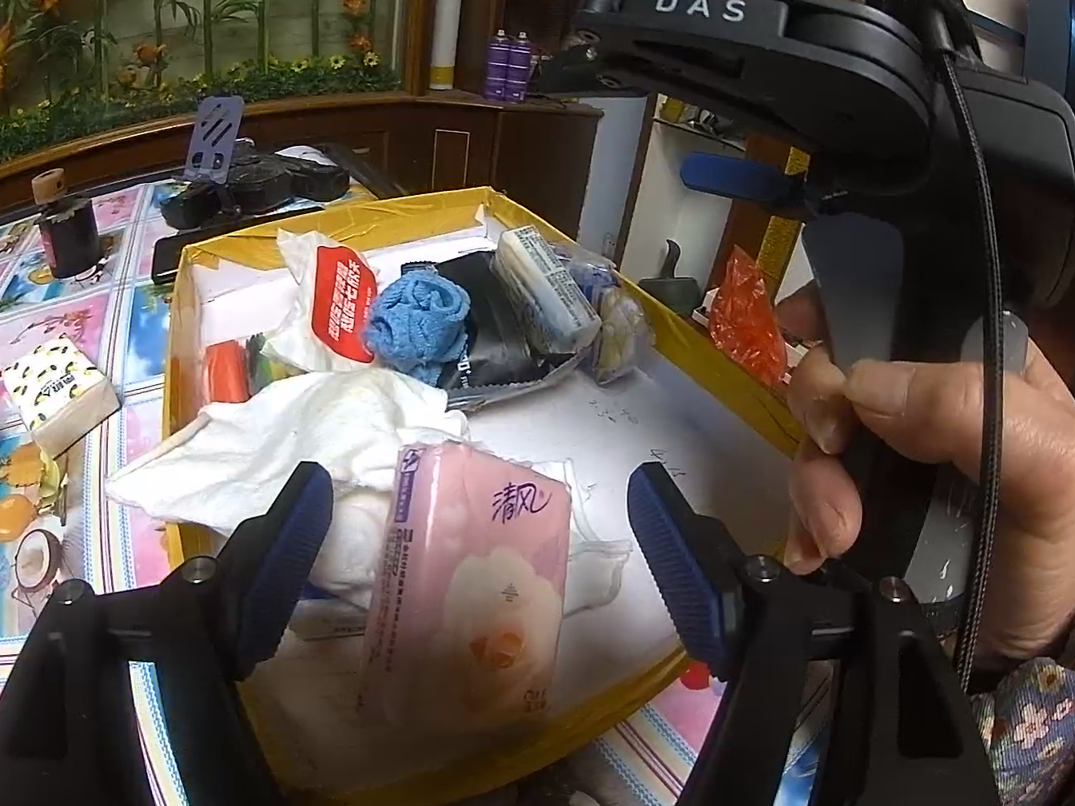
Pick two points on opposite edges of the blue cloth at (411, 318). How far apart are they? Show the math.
True size ≈ 4.7 cm
Endpoints: (377, 299), (464, 348)
Size in pixels = √((464 − 377)² + (348 − 299)²) = 100 px
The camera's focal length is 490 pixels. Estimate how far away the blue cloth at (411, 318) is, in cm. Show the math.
Distance = focal length × true size / size in pixels = 490 × 4.7 / 100 = 23.0 cm
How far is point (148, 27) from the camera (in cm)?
87.1
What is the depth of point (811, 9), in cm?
6.6
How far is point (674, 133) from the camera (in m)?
1.125
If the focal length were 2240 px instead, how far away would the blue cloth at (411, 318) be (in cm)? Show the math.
Distance = focal length × true size / size in pixels = 2240 × 4.7 / 100 = 105.3 cm
